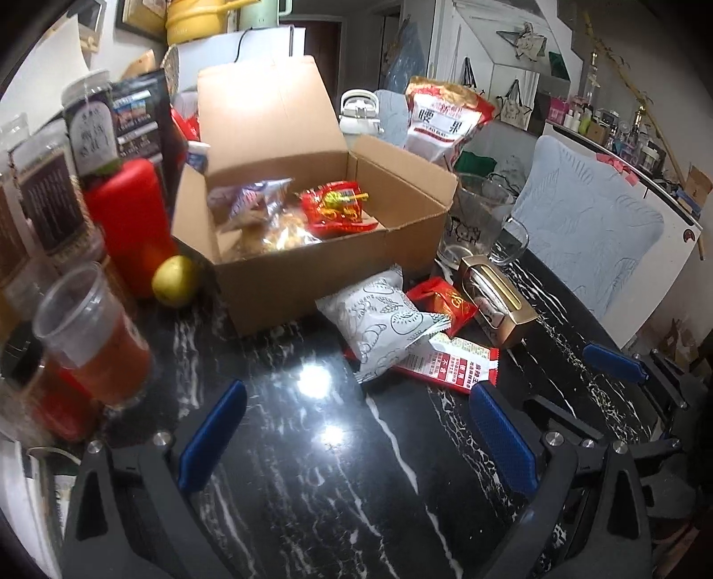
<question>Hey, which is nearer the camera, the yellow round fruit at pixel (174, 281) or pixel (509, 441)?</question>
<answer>pixel (509, 441)</answer>
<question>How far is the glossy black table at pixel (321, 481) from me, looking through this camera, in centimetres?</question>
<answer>around 16.2 centimetres</answer>
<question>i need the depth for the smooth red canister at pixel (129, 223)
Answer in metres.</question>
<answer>around 0.197 metres</answer>
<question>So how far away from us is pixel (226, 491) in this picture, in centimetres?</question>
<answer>around 14.5 centimetres</answer>
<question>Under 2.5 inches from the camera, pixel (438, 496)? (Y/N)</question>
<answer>N</answer>
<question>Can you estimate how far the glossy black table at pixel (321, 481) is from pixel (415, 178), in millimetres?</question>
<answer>around 325 millimetres</answer>
